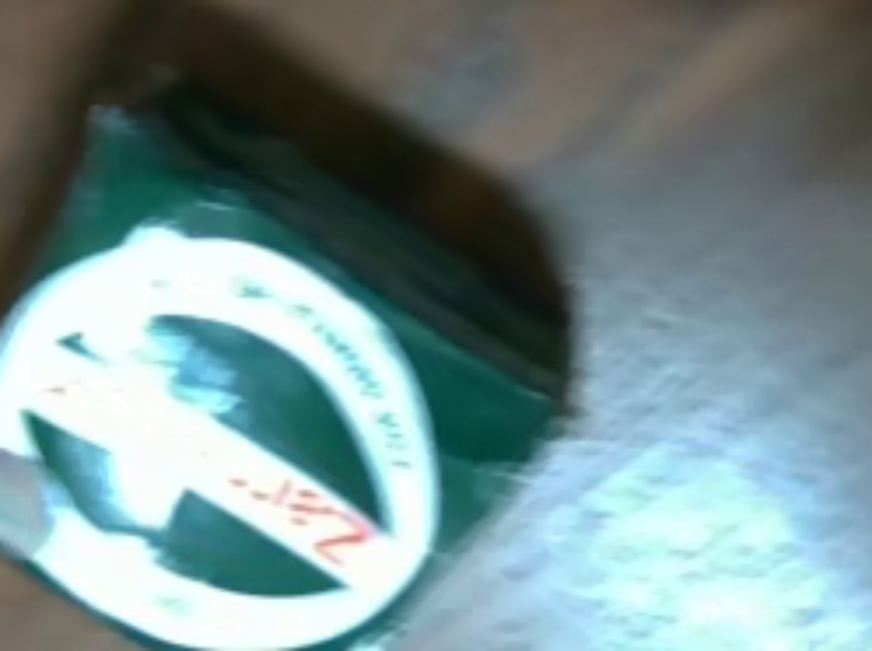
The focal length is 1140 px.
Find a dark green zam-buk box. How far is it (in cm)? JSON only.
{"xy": [264, 414], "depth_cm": 13.3}
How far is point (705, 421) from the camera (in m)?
0.149
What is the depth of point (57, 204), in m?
0.153
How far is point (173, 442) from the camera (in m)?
0.136
